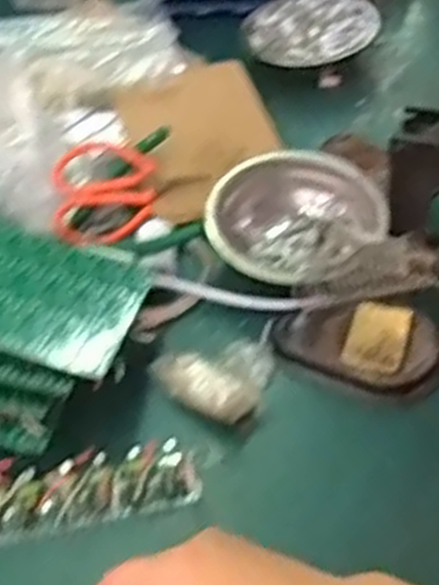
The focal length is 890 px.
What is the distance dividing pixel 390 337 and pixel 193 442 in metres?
0.143

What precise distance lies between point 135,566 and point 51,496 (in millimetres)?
131

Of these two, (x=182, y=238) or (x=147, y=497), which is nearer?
(x=147, y=497)

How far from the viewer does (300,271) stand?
658 mm

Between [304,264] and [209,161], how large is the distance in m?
0.139

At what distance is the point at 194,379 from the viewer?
573 mm

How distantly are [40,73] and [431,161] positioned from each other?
0.374 meters

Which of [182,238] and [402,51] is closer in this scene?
[182,238]

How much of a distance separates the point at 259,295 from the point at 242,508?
0.151 metres

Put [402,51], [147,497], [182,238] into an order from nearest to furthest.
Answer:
[147,497] < [182,238] < [402,51]

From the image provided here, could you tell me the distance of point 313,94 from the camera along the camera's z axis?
0.840 meters

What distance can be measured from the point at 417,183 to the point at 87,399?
0.838 ft

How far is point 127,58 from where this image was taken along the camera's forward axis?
30.17 inches

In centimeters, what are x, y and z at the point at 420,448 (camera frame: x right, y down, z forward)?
(12.4, 9.4, 56.6)

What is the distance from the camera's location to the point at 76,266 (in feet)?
2.022

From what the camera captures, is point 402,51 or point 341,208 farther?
point 402,51

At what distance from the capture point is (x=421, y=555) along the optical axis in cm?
54.1

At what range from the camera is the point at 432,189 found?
0.590 m

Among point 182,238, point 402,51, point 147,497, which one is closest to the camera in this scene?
point 147,497

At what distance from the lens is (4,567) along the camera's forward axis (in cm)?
58.2

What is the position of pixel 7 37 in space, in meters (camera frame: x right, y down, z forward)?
(-0.185, -0.221, 0.763)

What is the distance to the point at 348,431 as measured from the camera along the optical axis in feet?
1.911

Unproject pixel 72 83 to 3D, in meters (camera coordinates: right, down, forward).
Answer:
(-0.130, -0.185, 0.777)
